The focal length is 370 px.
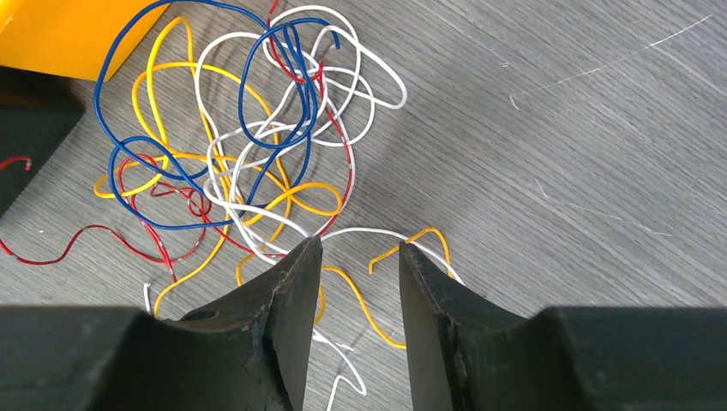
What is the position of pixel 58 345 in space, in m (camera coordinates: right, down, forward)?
(-0.027, 0.012, 0.032)

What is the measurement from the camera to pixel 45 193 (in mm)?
217

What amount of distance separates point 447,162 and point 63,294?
0.808ft

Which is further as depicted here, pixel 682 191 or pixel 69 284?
pixel 69 284

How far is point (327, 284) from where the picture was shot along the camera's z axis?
21.4cm

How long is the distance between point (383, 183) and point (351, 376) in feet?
0.393

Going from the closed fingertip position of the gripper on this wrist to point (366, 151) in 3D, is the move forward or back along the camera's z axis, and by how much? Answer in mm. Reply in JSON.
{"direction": "forward", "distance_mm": 49}

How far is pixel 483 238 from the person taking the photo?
0.202 metres

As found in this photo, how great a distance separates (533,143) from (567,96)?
0.028 m

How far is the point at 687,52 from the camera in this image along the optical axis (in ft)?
0.581

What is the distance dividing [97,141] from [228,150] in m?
0.077

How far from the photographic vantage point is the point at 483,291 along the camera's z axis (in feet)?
0.683

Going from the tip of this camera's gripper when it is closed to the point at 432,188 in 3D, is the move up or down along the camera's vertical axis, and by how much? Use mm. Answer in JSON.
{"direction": "up", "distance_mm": 26}

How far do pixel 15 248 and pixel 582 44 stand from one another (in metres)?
0.340

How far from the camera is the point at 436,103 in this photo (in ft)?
0.625

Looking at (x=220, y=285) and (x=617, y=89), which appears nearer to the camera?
(x=617, y=89)

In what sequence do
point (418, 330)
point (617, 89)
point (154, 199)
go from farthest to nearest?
point (154, 199) → point (617, 89) → point (418, 330)

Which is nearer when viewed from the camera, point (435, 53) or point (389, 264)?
point (435, 53)

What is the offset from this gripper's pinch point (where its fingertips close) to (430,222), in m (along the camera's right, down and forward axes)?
(0.039, -0.008, 0.053)

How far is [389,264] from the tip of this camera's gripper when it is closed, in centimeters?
6.4

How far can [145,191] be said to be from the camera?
0.212 m

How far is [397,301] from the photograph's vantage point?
21.3cm

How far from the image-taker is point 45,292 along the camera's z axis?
22.9cm

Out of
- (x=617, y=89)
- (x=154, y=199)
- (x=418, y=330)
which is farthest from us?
(x=154, y=199)

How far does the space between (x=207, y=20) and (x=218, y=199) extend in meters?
0.093

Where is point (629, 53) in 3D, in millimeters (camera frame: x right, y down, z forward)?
(129, -75, 179)

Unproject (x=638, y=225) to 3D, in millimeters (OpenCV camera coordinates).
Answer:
(144, 10, 195)
